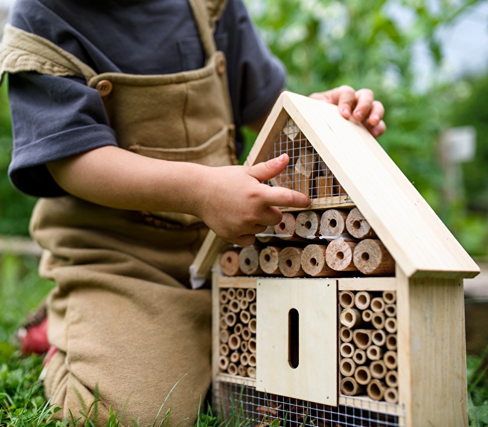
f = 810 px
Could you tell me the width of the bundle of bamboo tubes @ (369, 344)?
57 mm

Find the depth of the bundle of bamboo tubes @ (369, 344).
820 mm

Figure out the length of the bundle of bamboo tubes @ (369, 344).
110 mm

